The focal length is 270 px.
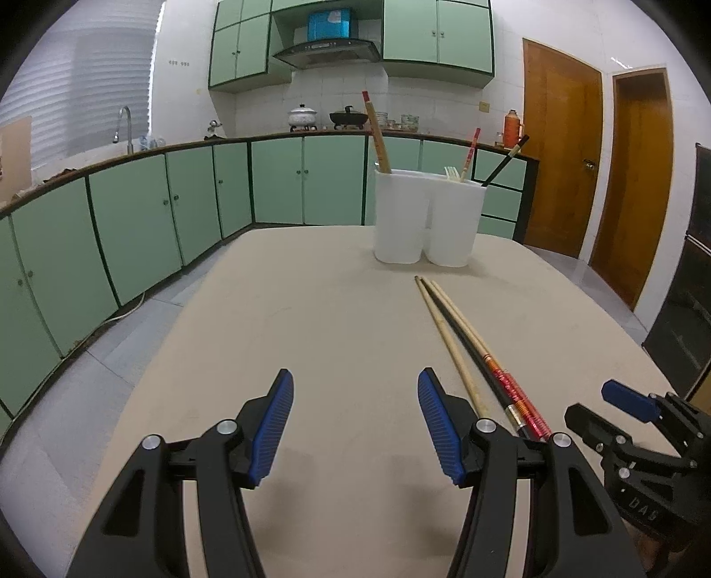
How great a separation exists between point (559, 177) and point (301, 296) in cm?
266.2

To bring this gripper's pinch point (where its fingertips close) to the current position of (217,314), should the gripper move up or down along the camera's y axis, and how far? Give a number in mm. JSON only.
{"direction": "up", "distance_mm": 23}

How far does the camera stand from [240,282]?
1.028 feet

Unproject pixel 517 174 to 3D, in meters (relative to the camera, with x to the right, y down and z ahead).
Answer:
(1.093, -0.873, 1.465)

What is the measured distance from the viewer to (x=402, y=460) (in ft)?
0.463

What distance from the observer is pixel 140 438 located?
12.7cm

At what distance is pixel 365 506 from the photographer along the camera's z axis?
0.116 meters

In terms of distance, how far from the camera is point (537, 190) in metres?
1.908

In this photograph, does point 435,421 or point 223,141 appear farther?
point 223,141

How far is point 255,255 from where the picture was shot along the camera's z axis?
0.381m

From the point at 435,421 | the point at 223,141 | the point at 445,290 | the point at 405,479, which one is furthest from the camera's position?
the point at 223,141

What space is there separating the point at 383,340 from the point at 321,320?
6.2cm

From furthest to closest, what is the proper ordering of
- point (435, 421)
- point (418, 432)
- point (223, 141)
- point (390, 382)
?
point (223, 141), point (390, 382), point (418, 432), point (435, 421)

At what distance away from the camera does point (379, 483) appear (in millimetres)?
128

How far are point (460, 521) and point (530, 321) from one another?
9.34 inches

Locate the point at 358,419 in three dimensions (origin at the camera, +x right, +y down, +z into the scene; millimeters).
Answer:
(2, 75, 167)

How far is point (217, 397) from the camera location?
0.562 feet

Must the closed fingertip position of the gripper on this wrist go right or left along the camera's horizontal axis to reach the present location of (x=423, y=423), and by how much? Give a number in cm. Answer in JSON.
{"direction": "right", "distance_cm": 4.5}

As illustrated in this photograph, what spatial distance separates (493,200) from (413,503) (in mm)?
1935

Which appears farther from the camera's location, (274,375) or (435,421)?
(274,375)

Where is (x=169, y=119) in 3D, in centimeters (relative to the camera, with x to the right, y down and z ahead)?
(-145.1, -142.5, 138.5)

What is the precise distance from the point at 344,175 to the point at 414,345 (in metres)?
1.817

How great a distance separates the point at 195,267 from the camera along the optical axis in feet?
4.953

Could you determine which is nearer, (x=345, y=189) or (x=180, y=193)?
(x=180, y=193)

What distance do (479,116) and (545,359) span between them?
236.9 centimetres

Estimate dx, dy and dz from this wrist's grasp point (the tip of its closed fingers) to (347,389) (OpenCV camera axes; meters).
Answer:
(-0.006, 0.027, 0.058)

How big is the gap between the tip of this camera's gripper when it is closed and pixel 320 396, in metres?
0.064
